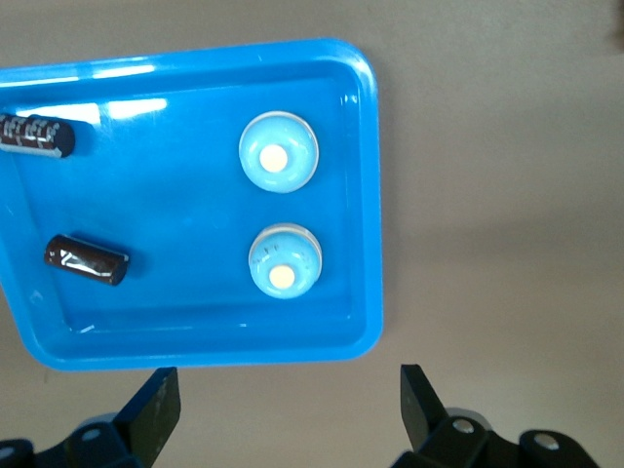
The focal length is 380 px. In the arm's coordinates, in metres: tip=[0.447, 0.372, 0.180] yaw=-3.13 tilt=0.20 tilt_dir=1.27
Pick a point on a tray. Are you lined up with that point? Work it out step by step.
Tray: at (175, 201)
Spot straight below the gripper: (310, 250)
Error right in the image ~ -0.120 m
Error up in the image ~ 0.035 m
Image right, in the arm's axes = (cos(yaw), sin(yaw)) = (cos(-3.13), sin(-3.13)) = (-1.000, -0.012)
Image up, in the arm's axes = (-sin(yaw), cos(yaw)) = (0.012, -1.000)
Move = error right * image right + error up * image up = -0.120 * (-1.000, -0.012) + 0.035 * (0.012, -1.000) = (0.120, -0.034) m
Target = tip + move = (0.447, 0.372) + (0.120, -0.034) = (0.567, 0.338) m
Length of the move = sqrt(0.120**2 + (-0.034)**2) = 0.125 m
Lined up (within 0.02 m)? 0.125 >= 0.02, so no
